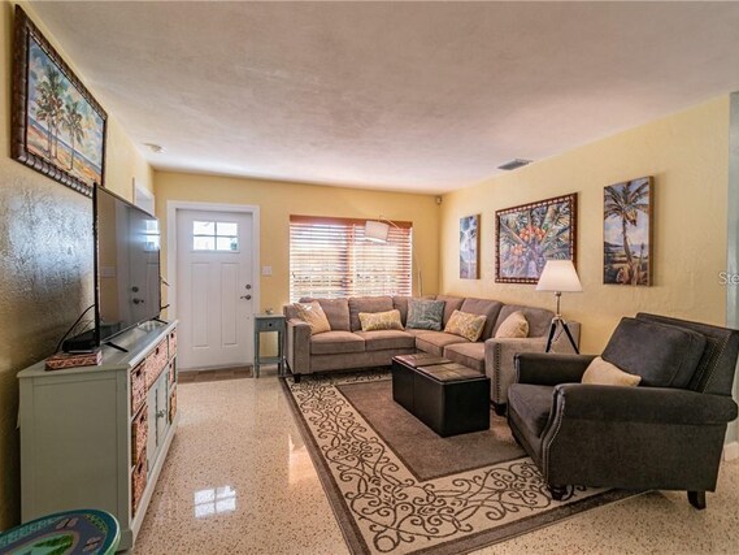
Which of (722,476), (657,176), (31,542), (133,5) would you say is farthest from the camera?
(657,176)

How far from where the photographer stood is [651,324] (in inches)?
86.7

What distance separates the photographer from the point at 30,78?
1625mm

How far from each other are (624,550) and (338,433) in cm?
180

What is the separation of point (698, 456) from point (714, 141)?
6.40 ft

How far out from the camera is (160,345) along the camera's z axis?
2245 mm

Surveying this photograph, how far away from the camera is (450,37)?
1745mm

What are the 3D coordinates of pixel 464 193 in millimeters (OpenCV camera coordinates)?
(1297, -1154, 5011)

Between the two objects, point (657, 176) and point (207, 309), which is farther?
point (207, 309)

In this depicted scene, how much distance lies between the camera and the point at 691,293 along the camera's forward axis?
8.06 feet

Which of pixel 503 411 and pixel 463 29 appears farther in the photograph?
pixel 503 411

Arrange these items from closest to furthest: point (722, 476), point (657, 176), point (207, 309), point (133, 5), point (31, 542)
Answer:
point (31, 542)
point (133, 5)
point (722, 476)
point (657, 176)
point (207, 309)

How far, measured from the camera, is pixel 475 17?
1.60 meters

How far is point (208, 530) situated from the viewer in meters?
1.76

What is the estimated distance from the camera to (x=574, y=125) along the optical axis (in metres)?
2.79

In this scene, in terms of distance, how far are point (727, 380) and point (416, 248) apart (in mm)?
3912

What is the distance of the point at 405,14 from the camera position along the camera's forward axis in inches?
62.7

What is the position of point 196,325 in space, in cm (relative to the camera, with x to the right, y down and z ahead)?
(-211, 59, 452)

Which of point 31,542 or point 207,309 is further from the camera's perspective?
point 207,309

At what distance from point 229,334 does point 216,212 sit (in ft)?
5.01

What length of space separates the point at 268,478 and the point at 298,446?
41cm

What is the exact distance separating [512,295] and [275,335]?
2924 millimetres

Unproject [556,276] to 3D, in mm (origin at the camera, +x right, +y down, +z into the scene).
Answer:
(1498, -10, 2924)
